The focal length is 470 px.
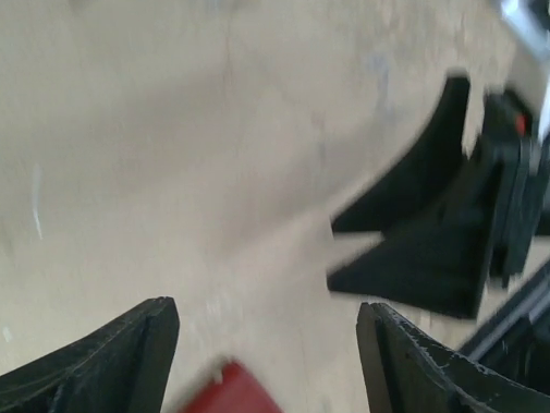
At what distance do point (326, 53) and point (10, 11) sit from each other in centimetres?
21.5

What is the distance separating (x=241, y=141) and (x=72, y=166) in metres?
0.110

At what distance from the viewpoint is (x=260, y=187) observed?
1.085 feet

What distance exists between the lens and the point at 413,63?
431mm

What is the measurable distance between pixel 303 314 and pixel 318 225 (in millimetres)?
68

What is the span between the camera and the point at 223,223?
1.026 feet

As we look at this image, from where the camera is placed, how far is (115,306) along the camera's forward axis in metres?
0.271

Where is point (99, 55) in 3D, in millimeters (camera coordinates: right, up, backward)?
(-100, 86, -274)

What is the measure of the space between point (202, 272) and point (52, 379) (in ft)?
0.726

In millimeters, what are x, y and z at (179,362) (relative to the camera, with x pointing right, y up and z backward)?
(-60, -97, -289)

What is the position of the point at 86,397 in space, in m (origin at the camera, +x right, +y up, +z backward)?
(-0.032, -0.033, -0.080)

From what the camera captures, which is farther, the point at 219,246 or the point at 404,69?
the point at 404,69

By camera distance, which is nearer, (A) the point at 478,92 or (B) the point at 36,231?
(B) the point at 36,231

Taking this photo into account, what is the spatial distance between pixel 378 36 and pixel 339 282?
9.54 inches

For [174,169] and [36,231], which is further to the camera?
[174,169]

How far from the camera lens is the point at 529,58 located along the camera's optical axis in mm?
207

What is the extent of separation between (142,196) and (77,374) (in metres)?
0.207

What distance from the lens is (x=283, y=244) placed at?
340 mm

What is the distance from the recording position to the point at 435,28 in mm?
451

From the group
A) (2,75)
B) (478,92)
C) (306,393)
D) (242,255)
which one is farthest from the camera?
(478,92)

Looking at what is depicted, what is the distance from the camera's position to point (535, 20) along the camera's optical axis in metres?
0.195

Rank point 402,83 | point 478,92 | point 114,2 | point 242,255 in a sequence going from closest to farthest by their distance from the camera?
point 114,2, point 242,255, point 402,83, point 478,92

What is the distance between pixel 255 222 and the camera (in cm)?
32.7
